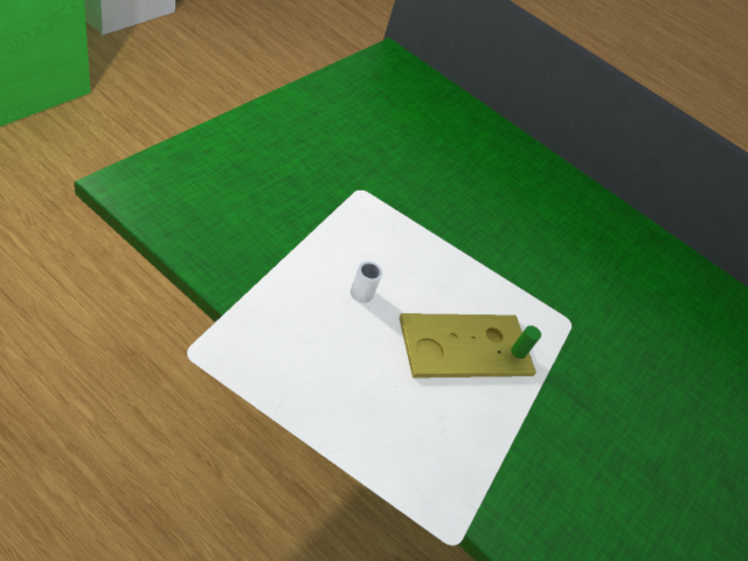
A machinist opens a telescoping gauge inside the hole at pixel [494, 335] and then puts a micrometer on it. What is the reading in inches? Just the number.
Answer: 1.0
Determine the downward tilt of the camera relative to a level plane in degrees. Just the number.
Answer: 48
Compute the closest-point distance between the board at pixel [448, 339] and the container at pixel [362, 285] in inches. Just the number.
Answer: 1.8
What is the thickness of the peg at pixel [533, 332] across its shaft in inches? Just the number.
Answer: 0.9
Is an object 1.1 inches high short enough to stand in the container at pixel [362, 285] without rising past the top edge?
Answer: yep
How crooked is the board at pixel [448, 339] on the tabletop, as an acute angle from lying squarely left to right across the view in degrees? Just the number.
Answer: 10
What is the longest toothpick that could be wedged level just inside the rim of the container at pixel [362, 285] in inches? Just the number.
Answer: 1.0
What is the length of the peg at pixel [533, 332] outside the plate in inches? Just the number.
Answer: 1.9
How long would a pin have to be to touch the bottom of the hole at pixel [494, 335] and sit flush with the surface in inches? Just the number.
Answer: 0.4
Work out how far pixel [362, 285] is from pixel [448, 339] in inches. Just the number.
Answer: 5.5
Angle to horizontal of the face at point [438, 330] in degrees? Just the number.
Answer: 0
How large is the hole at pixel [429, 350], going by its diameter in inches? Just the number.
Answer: 1.6
